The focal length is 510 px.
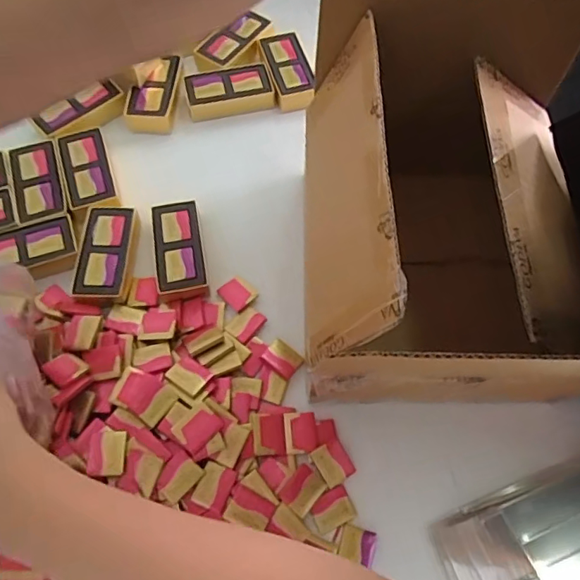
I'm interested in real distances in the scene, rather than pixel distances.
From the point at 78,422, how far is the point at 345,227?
0.32m

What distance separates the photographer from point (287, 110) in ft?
2.27

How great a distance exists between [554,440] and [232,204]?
1.456 feet

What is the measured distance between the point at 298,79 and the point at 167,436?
19.10 inches

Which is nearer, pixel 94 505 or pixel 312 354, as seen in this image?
pixel 94 505

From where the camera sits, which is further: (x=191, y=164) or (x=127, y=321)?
(x=191, y=164)

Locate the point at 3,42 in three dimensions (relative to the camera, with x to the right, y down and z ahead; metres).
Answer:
(-0.109, -0.094, 0.192)

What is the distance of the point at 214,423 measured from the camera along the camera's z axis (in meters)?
0.48

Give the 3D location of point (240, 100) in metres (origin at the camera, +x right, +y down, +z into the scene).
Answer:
(-0.065, -0.251, 0.670)

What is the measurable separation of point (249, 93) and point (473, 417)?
0.49 meters

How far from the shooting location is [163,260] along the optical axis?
568mm

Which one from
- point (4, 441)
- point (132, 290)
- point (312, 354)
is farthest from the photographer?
point (132, 290)

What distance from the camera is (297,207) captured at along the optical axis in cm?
66.4

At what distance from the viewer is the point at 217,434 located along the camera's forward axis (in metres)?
0.48

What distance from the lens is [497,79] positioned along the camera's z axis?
49.6cm

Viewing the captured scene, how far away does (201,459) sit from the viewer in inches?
18.69

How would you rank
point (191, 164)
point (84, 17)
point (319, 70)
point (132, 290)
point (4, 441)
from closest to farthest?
1. point (84, 17)
2. point (4, 441)
3. point (319, 70)
4. point (132, 290)
5. point (191, 164)

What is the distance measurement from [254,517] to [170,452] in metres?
0.10

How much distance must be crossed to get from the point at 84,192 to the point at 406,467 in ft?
1.58

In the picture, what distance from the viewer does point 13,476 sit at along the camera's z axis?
237 millimetres

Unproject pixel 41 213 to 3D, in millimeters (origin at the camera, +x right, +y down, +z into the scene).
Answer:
(-285, -88, 582)

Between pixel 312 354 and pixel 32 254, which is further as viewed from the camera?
pixel 32 254

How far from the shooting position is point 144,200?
59.6cm
